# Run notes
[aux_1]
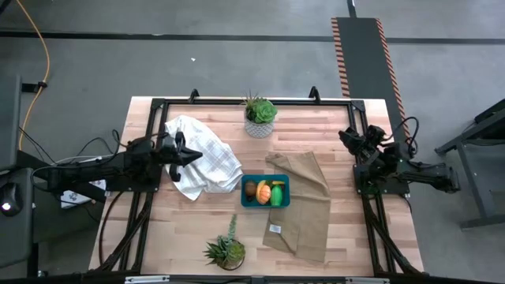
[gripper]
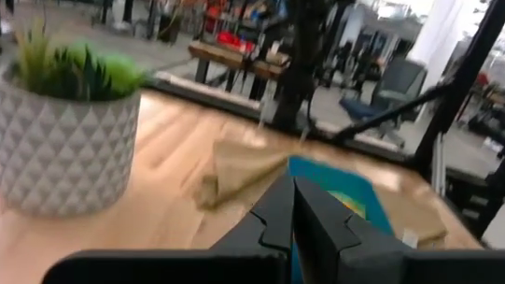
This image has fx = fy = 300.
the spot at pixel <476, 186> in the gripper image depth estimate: 72.5 cm
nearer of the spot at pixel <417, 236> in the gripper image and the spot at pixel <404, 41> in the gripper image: The spot at pixel <417, 236> in the gripper image
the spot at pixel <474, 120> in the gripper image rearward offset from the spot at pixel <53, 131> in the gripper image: 65.8 cm
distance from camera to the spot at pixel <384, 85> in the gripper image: 294.5 cm
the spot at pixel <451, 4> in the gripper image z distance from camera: 386.1 cm
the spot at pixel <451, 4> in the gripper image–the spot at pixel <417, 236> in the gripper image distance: 465.1 cm
